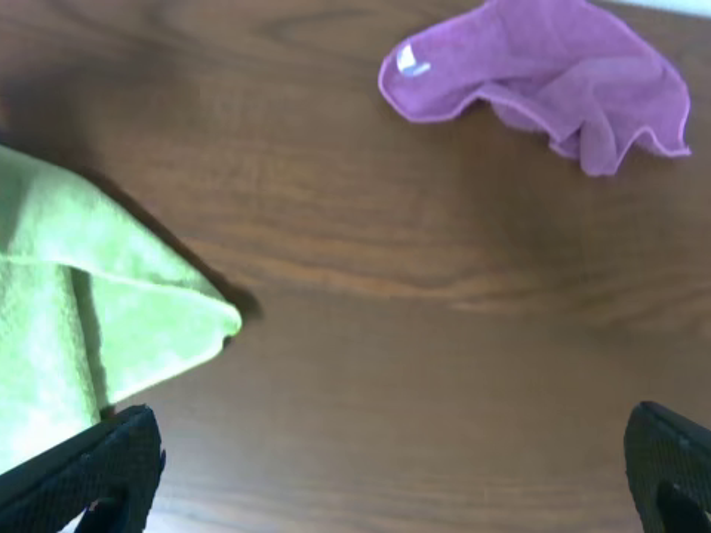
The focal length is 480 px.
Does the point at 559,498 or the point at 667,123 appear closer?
the point at 559,498

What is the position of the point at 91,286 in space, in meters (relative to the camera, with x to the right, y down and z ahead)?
(-0.204, 0.015, 0.384)

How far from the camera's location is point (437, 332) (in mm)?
390

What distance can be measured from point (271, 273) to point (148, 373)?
0.118m

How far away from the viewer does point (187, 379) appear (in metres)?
0.371

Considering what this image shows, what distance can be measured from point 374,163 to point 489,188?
106 mm

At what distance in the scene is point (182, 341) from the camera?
375mm

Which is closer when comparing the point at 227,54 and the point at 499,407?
the point at 499,407

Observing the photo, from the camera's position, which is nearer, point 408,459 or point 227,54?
point 408,459

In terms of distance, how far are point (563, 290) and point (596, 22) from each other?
0.276 meters

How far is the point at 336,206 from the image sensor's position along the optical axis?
414 mm

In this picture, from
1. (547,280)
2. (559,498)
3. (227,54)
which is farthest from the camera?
(227,54)

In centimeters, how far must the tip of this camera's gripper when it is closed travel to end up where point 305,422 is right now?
28.8

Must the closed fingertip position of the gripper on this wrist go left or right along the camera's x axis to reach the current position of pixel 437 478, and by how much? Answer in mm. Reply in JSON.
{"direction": "right", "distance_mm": 57}

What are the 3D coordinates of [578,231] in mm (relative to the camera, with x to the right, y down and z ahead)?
(201, -31, 419)

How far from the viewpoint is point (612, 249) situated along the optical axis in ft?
1.367

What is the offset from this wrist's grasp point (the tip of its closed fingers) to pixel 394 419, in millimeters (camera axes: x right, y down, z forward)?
(25, 84, 276)

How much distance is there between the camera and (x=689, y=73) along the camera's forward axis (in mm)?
471

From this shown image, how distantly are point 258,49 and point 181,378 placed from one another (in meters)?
0.299

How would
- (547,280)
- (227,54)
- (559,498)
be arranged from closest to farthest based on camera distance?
1. (559,498)
2. (547,280)
3. (227,54)

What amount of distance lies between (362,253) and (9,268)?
27.4 cm

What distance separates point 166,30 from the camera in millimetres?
449

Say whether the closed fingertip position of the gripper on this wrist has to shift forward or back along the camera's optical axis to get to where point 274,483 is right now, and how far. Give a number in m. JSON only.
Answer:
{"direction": "forward", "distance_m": 0.261}

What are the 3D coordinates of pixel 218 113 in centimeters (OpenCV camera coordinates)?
(-12.0, -13.5, 43.0)

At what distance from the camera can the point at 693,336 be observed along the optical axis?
0.400 meters

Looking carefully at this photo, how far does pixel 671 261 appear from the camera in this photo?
1.367 feet

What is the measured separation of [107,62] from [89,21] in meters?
0.047
